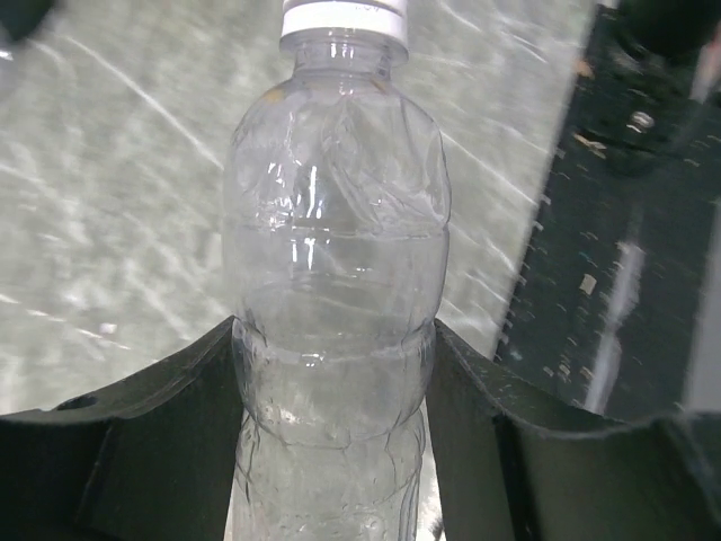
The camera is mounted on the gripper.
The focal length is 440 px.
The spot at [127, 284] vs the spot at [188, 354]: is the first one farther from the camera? yes
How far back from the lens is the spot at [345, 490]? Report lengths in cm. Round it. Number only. 10
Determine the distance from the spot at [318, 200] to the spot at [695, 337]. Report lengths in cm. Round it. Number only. 29
